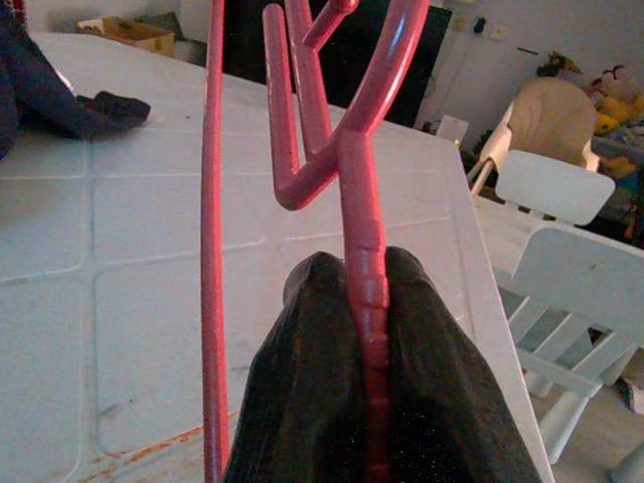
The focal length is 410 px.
> Depth reading at the surface at (132,435)?
roughly 0.138 meters
> Who's farther from the camera here, the surface at (594,320) or the surface at (410,308)?
the surface at (594,320)
> What's the 3D distance the surface at (161,91) to the surface at (132,435)?
roughly 0.490 meters
> How far away does the surface at (504,410) sit from the point where this was shot?
roughly 0.060 meters
> The surface at (626,330) or the surface at (161,91), which one's closer?
the surface at (161,91)
> From the camera, how far is the surface at (236,249)?
roughly 0.253 meters
